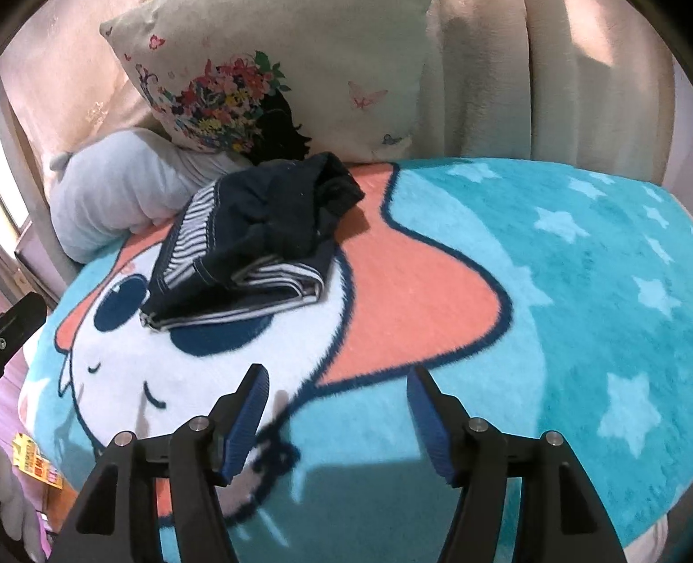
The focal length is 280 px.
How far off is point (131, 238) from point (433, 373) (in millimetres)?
472

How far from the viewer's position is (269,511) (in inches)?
3.48

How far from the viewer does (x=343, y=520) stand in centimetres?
8.3

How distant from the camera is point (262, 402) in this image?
0.341 feet

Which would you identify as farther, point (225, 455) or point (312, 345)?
point (312, 345)

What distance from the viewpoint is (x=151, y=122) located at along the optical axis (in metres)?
0.29

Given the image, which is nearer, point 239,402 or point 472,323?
point 239,402

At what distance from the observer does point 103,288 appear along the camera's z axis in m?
0.27

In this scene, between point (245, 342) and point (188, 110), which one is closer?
point (245, 342)

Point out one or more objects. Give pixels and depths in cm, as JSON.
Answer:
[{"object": "blanket", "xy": [523, 301], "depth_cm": 14.4}]

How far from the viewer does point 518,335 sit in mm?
130

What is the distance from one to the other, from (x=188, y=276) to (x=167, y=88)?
22.7 centimetres

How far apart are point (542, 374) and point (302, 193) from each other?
0.622 feet

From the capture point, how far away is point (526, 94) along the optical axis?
22.5 centimetres

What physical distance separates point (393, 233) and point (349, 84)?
15.4 cm

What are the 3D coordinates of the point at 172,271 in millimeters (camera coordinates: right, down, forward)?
(-123, -8, 170)

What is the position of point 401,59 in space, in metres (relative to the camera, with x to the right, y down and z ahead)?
(0.054, -0.214, 0.198)

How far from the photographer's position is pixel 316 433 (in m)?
0.12
